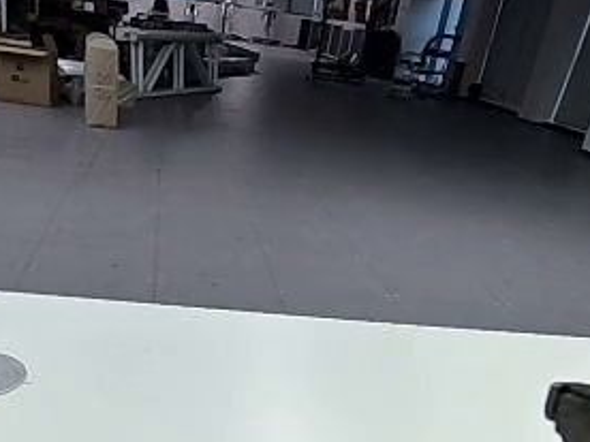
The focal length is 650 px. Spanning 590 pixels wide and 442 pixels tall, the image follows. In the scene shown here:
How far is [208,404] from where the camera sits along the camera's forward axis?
1.365ft

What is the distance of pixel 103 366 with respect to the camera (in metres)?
0.439

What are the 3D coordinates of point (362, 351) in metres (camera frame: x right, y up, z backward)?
(0.055, -0.105, -0.522)

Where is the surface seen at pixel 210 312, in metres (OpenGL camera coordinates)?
(-0.072, -0.078, -0.551)

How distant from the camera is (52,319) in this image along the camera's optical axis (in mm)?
492

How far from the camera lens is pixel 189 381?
0.439 meters

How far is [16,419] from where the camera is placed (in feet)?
1.203

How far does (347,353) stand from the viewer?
20.23 inches

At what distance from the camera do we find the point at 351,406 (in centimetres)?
44.2

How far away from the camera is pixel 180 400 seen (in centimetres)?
41.4

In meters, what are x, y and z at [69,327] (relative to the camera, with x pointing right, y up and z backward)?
(-0.174, -0.081, -0.485)

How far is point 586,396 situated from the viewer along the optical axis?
0.287ft
